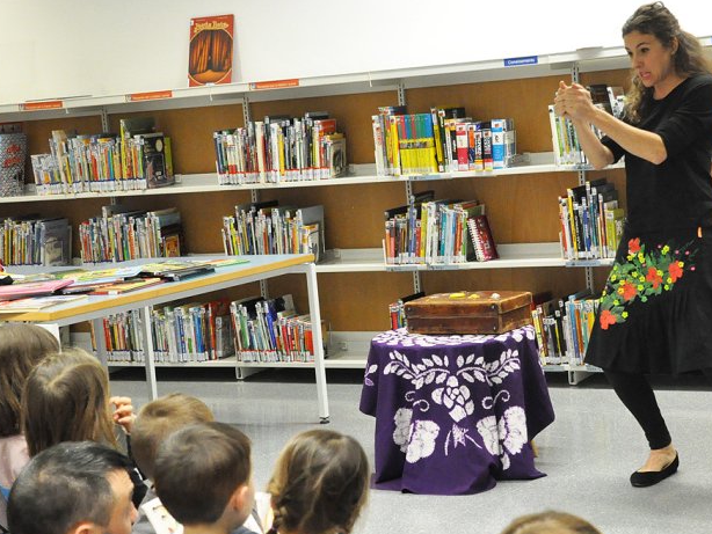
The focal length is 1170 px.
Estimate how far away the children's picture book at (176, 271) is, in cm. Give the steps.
Edges: (141, 271), (214, 271)
True span ≈ 28.7 cm
Apparent span = 214 − 141 = 73 px
Distance from the camera = focal length × true span ÷ apparent span = 1170 × 28.7 ÷ 73 = 460.0 cm
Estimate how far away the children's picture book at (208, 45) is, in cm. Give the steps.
Edges: (211, 16), (210, 85)
True span ≈ 37.8 cm
Apparent span = √((211 − 210)² + (85 − 16)²) = 69 px
Distance from the camera = focal length × true span ÷ apparent span = 1170 × 37.8 ÷ 69 = 641.0 cm
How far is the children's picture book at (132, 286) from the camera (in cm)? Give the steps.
Edges: (90, 293), (162, 280)
True span ≈ 26.9 cm
Apparent span = √((162 − 90)² + (293 − 280)²) = 73 px
Distance from the camera = focal length × true span ÷ apparent span = 1170 × 26.9 ÷ 73 = 431.1 cm
